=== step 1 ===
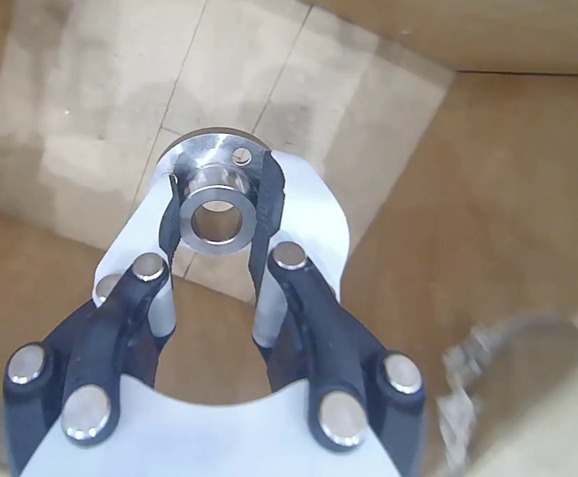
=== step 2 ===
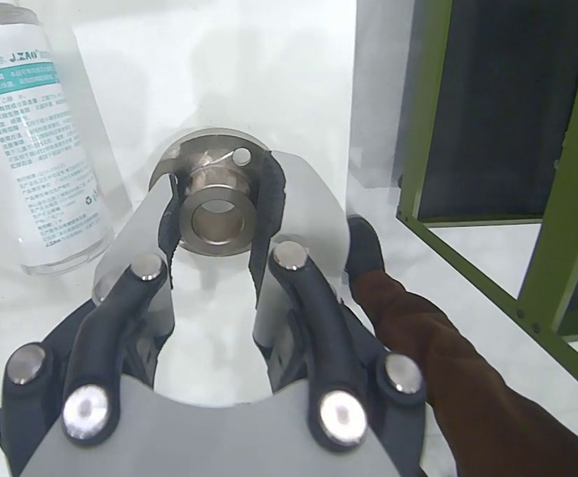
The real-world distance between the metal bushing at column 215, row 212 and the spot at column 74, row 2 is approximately 99 millimetres.
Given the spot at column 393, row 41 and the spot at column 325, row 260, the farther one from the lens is the spot at column 393, row 41.
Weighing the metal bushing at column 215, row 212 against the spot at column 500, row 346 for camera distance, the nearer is the metal bushing at column 215, row 212.
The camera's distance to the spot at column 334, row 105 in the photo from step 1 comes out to 229 millimetres.
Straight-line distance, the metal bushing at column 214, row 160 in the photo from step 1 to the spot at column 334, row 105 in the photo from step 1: 138 millimetres.
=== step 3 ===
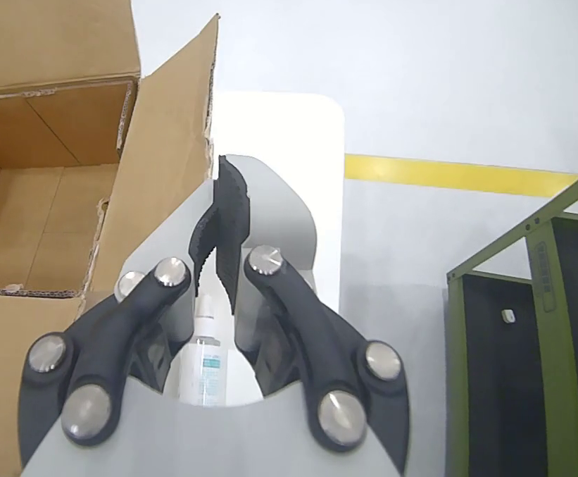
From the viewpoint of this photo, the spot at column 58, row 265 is 408 millimetres away.
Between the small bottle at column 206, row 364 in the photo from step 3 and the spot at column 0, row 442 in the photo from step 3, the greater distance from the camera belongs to the small bottle at column 206, row 364 in the photo from step 3.
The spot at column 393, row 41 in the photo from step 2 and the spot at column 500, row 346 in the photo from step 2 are 993 millimetres apart.
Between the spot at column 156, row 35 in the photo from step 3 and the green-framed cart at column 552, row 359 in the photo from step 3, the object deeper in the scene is the spot at column 156, row 35 in the photo from step 3.
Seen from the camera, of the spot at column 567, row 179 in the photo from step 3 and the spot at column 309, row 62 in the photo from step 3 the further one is the spot at column 309, row 62 in the photo from step 3.
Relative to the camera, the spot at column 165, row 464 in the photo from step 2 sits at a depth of 55 millimetres.
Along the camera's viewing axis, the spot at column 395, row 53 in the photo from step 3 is 1377 millimetres out.
